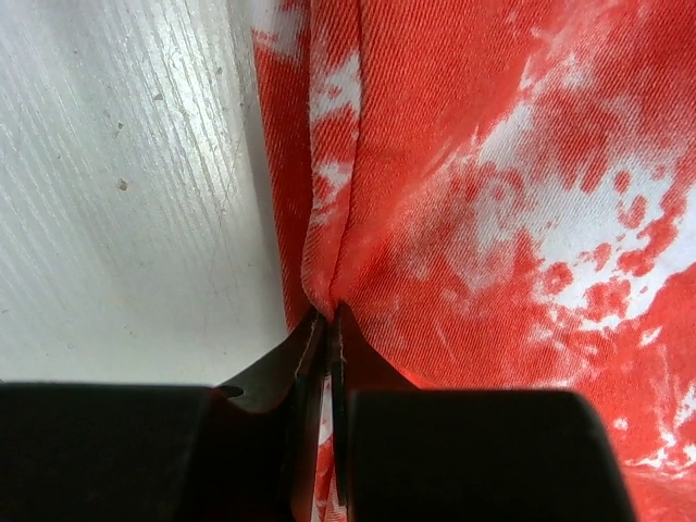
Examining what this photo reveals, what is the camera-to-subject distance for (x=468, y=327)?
0.524ft

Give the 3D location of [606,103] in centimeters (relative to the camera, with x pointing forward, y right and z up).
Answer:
(12.8, 7.8, 5.0)

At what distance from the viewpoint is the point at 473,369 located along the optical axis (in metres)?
0.170

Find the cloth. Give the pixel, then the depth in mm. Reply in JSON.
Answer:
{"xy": [489, 163], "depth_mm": 134}

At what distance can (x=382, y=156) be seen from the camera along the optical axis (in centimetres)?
12.5

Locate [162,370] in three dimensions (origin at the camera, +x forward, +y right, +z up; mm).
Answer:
(158, -69, -38)

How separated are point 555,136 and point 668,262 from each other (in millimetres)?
70

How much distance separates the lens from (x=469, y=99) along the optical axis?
0.122 meters

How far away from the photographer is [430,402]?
34mm

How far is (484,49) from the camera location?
11.4 centimetres

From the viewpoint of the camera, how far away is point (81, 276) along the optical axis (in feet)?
0.447

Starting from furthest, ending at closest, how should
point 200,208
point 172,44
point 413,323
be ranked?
point 413,323 → point 200,208 → point 172,44

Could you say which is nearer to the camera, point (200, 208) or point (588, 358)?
point (200, 208)

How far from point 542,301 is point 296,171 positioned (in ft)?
0.338

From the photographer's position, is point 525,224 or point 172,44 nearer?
point 172,44

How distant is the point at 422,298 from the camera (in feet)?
0.501

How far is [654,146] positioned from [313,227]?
0.112 metres

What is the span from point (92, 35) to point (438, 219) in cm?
10.8
